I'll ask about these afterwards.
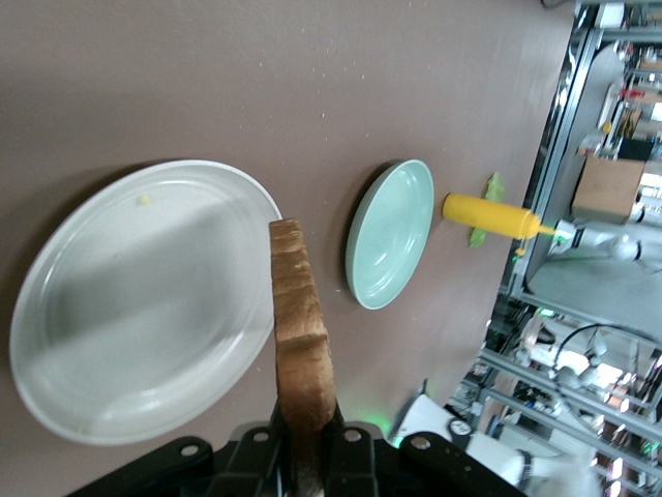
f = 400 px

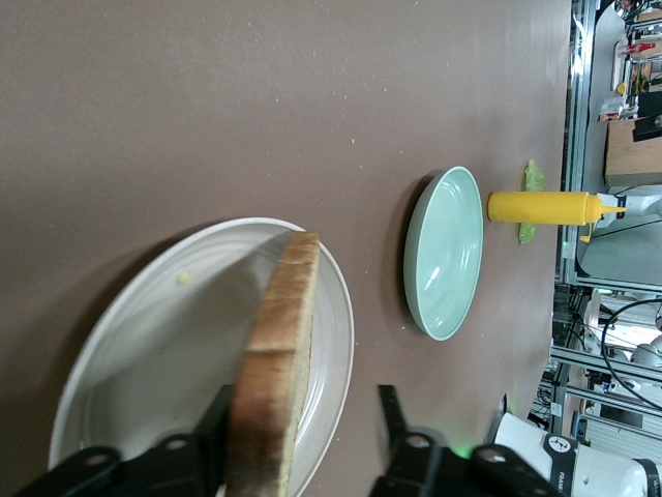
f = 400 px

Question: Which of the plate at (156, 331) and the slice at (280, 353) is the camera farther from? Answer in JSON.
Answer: {"value": "plate"}

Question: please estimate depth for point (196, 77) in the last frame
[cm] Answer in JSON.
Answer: {"value_cm": 21.4}

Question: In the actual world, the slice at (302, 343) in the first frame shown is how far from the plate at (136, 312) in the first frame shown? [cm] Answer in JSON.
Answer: {"value_cm": 19.9}

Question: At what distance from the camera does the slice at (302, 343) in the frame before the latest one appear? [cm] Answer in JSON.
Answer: {"value_cm": 12.5}

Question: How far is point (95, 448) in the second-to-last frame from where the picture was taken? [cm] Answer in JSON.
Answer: {"value_cm": 28.8}

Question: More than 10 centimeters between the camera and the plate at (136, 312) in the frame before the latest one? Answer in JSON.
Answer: {"value": true}

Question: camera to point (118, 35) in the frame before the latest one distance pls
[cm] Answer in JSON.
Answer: {"value_cm": 21.9}

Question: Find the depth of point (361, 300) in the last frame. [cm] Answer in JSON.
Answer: {"value_cm": 37.3}

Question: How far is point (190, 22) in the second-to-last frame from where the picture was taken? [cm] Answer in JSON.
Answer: {"value_cm": 25.0}

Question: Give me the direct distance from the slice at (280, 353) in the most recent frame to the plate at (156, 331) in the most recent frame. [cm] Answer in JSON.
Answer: {"value_cm": 10.2}

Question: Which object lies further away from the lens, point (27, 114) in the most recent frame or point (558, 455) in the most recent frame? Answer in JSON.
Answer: {"value": "point (558, 455) in the most recent frame"}

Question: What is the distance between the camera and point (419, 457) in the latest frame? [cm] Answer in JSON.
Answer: {"value_cm": 10.6}

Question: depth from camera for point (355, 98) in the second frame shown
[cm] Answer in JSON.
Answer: {"value_cm": 33.4}

